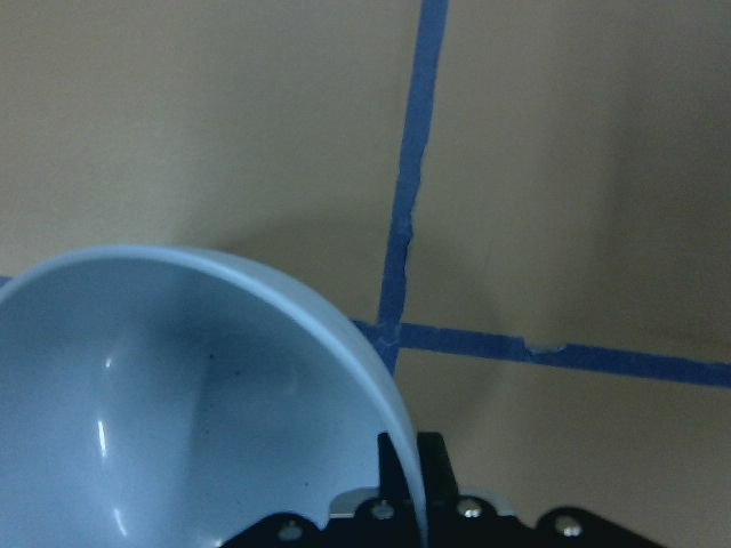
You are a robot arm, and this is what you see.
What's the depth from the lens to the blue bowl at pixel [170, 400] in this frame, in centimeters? 18.1 cm
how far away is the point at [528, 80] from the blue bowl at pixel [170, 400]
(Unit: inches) 6.9 in
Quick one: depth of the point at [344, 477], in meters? 0.182 m
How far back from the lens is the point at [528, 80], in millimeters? 200 mm
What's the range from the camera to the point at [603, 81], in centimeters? 20.0 cm
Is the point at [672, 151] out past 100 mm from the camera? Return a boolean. true
